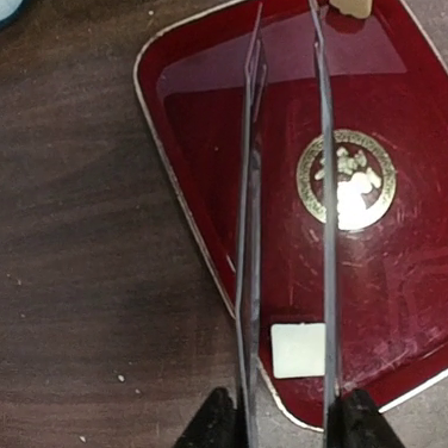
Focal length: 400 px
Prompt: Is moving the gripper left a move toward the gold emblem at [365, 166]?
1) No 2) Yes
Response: 1)

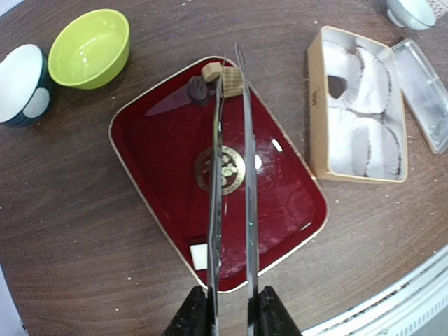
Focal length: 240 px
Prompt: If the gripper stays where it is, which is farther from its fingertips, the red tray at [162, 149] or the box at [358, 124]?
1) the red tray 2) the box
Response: 2)

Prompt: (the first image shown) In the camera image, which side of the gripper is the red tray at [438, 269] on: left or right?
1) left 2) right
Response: 2)

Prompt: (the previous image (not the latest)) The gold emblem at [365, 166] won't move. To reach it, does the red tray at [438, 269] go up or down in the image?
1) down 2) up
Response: 2)

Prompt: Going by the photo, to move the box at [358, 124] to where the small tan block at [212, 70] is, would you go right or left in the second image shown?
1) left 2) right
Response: 1)

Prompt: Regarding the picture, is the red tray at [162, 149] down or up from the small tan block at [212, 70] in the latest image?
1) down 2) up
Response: 1)

